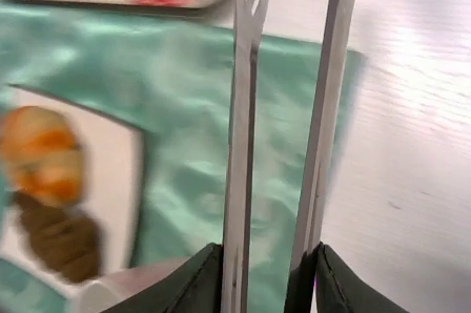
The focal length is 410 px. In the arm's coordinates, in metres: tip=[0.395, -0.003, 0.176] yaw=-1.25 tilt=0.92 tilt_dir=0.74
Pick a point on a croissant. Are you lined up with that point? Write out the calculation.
Croissant: pixel (39, 151)
Spot straight below the gripper: (386, 216)
Gap right in the image ≈ -0.330 m
Gap up in the image ≈ 0.051 m
Image right, in the arm's axes = (cos(yaw), sin(yaw)) = (cos(-1.25), sin(-1.25)) = (0.315, -0.949)
Image up, in the arm's axes = (-sin(yaw), cos(yaw)) = (0.949, 0.315)
Move = gap right × image right + gap up × image up = -0.330 × (0.315, -0.949) + 0.051 × (0.949, 0.315) = (-0.056, 0.329) m
Target = tip + move = (0.395, -0.003) + (-0.056, 0.329) = (0.339, 0.326) m
Distance to move = √((-0.056)² + 0.329²) = 0.334 m
Lined up (within 0.02 m)? 0.334 ≥ 0.02, so no
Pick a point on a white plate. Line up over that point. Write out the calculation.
White plate: pixel (111, 144)
Spot straight below the gripper: (386, 216)
Gap right in the image ≈ -0.262 m
Gap up in the image ≈ 0.058 m
Image right, in the arm's axes = (cos(yaw), sin(yaw)) = (cos(-1.25), sin(-1.25)) = (0.315, -0.949)
Image up, in the arm's axes = (-sin(yaw), cos(yaw)) = (0.949, 0.315)
Move = gap right × image right + gap up × image up = -0.262 × (0.315, -0.949) + 0.058 × (0.949, 0.315) = (-0.027, 0.267) m
Target = tip + move = (0.395, -0.003) + (-0.027, 0.267) = (0.368, 0.264) m
Distance to move = √((-0.027)² + 0.267²) = 0.268 m
Lined up before moving (within 0.02 m)? 0.268 ≥ 0.02, so no
